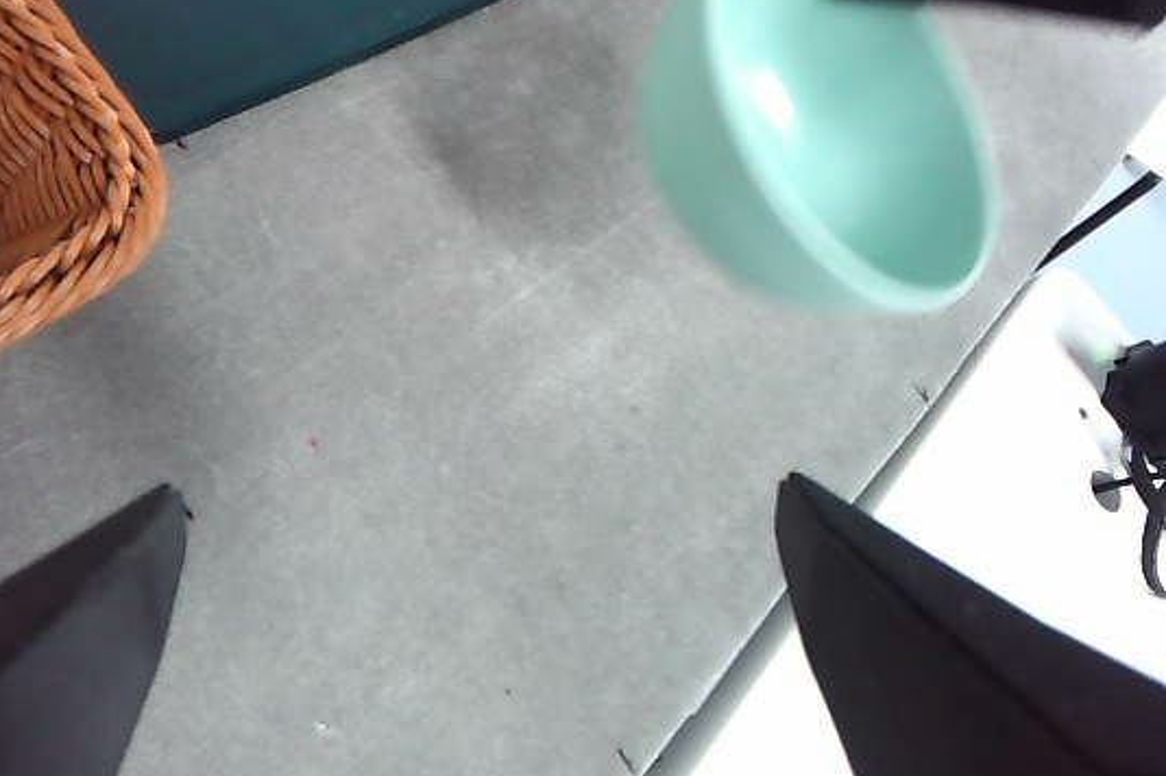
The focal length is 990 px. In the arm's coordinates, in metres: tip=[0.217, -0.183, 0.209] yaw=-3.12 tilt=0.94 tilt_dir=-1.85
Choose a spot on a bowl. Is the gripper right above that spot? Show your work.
Bowl: pixel (814, 142)
Spot straight below the gripper: (232, 695)
Offset right in the picture: about 0.154 m
Offset up in the picture: about 0.165 m
Picture right, in the arm's axes = (cos(yaw), sin(yaw)) = (cos(-3.12), sin(-3.12)) = (-1.000, -0.022)
Picture up, in the arm's axes = (-sin(yaw), cos(yaw)) = (0.022, -1.000)
Move = offset right * picture right + offset up * picture up = 0.154 * (-1.000, -0.022) + 0.165 * (0.022, -1.000) = (-0.150, -0.168) m
Goal = tip + move = (0.217, -0.183) + (-0.150, -0.168) = (0.067, -0.351) m
Distance to move = sqrt((-0.150)^2 + (-0.168)^2) = 0.225 m
Lined up (within 0.02 m)? 0.225 >= 0.02, so no
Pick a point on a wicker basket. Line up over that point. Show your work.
Wicker basket: pixel (1, 175)
Spot straight below the gripper: (232, 695)
Offset right in the picture: about -0.086 m
Offset up in the picture: about 0.126 m
Picture right, in the arm's axes = (cos(yaw), sin(yaw)) = (cos(-3.12), sin(-3.12)) = (-1.000, -0.022)
Picture up, in the arm's axes = (-sin(yaw), cos(yaw)) = (0.022, -1.000)
Move = offset right * picture right + offset up * picture up = -0.086 * (-1.000, -0.022) + 0.126 * (0.022, -1.000) = (0.089, -0.124) m
Goal = tip + move = (0.217, -0.183) + (0.089, -0.124) = (0.306, -0.307) m
Distance to move = sqrt(0.089^2 + (-0.124)^2) = 0.153 m
Lined up before moving (within 0.02 m)? 0.153 >= 0.02, so no
